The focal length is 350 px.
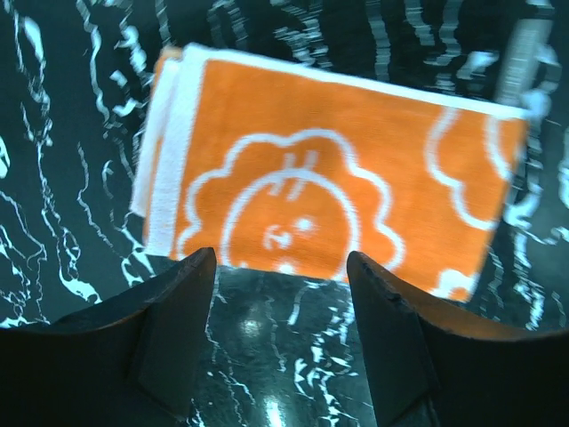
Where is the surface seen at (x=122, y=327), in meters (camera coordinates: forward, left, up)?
(0.068, 0.032, -0.022)

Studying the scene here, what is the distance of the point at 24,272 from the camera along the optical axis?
28.3 centimetres

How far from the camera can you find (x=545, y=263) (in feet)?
0.843

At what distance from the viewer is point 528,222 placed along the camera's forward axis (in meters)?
0.251

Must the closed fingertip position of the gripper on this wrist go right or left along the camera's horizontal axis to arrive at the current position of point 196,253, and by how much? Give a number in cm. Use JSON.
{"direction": "left", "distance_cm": 3.4}

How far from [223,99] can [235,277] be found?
0.134 m

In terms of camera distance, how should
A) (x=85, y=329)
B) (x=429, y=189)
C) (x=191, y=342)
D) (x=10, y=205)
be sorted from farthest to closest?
(x=10, y=205)
(x=429, y=189)
(x=191, y=342)
(x=85, y=329)

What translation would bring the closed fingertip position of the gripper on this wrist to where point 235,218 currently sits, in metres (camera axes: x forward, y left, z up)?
(0.094, 0.034, 0.018)

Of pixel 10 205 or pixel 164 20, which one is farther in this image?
pixel 10 205

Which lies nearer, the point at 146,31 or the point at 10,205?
the point at 146,31

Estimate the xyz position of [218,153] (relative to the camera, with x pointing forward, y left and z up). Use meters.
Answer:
(0.236, 0.046, 0.043)

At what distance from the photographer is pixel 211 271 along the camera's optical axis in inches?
6.01

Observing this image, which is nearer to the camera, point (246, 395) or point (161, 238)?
point (161, 238)

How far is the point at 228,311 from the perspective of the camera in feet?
0.920

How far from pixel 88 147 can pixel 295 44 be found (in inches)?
6.64

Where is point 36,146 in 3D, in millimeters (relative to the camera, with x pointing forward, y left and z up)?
(259, 188, 53)

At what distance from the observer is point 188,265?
0.394ft

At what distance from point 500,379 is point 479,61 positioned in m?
0.239

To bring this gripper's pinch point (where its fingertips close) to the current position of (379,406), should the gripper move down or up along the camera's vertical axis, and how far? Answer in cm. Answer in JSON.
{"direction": "down", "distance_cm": 4.0}

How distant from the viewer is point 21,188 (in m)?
0.267

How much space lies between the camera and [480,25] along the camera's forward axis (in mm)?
224

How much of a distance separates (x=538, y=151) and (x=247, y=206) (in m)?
0.206

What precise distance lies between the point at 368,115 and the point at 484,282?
157 millimetres

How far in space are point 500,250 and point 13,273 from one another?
1.269 ft

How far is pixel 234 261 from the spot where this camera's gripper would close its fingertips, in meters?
0.107

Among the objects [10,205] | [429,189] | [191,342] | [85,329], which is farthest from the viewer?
[10,205]

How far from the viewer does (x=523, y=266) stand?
0.258 meters
